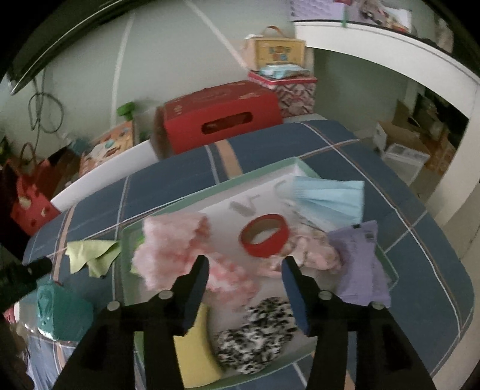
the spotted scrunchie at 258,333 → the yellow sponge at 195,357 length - 0.067 m
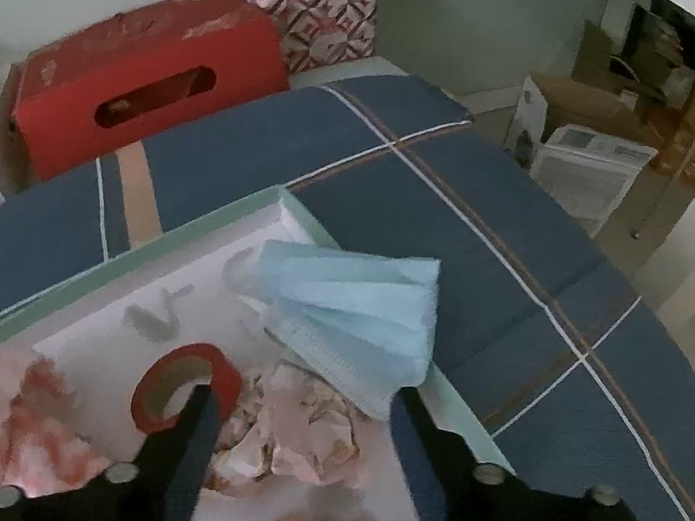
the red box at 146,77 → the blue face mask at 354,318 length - 0.392 m
